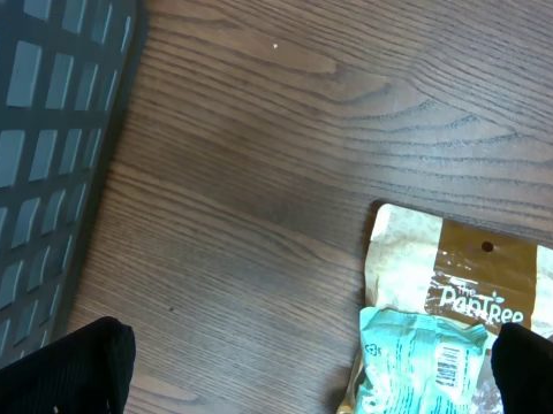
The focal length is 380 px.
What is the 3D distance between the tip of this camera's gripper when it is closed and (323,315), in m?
0.20

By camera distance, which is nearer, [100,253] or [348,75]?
[348,75]

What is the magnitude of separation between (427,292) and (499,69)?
0.515ft

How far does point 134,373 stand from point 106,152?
181 millimetres

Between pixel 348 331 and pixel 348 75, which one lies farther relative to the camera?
pixel 348 331

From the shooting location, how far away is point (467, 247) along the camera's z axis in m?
0.24

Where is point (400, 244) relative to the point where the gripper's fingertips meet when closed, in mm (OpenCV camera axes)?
(75, -9, 148)

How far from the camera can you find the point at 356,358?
0.924 feet

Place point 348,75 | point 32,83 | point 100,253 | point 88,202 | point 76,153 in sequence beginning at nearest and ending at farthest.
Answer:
point 32,83 < point 76,153 < point 348,75 < point 88,202 < point 100,253

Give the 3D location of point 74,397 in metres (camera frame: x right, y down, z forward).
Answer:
(-0.042, 0.040, 0.082)

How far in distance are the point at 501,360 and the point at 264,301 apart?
0.22 m

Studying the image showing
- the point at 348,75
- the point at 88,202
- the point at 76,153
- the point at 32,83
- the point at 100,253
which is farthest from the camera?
the point at 100,253

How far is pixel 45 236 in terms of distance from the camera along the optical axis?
229 mm

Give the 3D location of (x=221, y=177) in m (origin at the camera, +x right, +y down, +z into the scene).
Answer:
(-0.039, -0.021, 0.279)

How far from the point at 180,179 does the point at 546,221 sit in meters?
0.27

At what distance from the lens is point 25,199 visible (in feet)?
0.65

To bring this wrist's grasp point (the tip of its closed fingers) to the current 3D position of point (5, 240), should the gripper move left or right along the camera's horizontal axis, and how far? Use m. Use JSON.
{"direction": "left", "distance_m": 0.138}

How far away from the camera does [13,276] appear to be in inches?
8.19

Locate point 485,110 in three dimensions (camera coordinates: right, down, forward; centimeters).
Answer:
(14.3, -6.6, 24.3)

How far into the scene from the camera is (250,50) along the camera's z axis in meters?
0.26

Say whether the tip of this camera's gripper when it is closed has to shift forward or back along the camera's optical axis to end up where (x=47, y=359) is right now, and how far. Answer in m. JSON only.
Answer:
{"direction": "back", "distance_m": 0.021}

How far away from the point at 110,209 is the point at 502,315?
287 millimetres

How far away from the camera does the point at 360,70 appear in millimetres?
252

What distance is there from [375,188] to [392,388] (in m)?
0.14

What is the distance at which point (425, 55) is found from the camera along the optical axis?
0.24 metres

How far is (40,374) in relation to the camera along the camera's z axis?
7.1 cm

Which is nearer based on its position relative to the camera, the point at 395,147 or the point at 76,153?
the point at 76,153
